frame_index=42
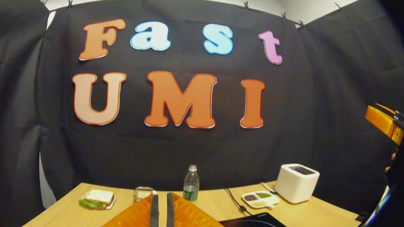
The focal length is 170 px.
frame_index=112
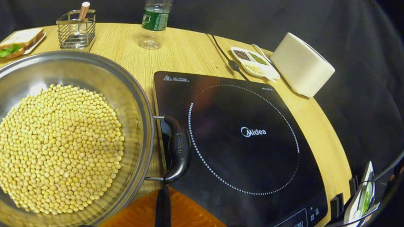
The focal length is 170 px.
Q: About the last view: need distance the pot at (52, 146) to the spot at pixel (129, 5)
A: 534 mm
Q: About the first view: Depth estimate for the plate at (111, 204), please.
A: 486 mm
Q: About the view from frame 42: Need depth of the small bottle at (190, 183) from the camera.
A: 600 mm
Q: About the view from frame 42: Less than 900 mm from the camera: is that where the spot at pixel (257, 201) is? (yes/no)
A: yes
